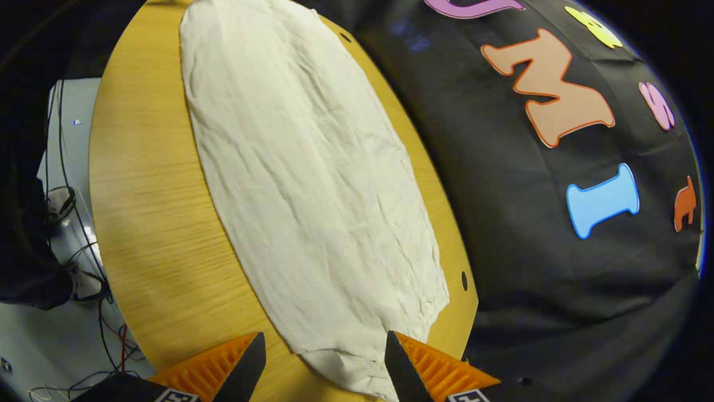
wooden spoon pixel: not found
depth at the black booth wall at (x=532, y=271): 23.8 inches
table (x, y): (x=150, y=200)
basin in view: false
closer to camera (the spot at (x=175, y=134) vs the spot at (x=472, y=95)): the spot at (x=175, y=134)
